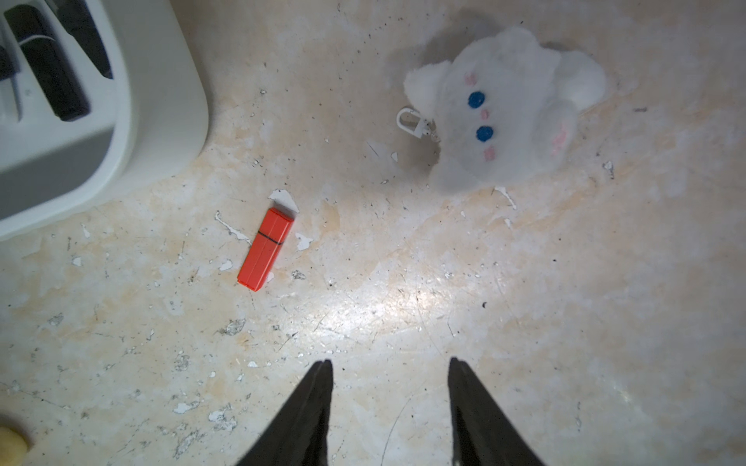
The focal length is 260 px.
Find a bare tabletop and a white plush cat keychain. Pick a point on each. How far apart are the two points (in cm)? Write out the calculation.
Bare tabletop: at (403, 283), depth ≈ 18.2 cm
White plush cat keychain: at (504, 117), depth ≈ 11.9 cm
Offset in the image plane ≈ 9.1 cm
Depth offset = 18.2 - 11.9 = 6.3 cm
Straight-line distance = sqrt(offset in the image plane^2 + depth offset^2) = sqrt(9.1^2 + 6.3^2) = 11.1 cm
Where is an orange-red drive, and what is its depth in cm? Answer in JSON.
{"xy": [266, 250], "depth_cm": 17.3}
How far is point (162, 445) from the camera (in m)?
0.224
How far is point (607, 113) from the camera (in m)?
0.154
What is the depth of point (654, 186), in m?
0.162
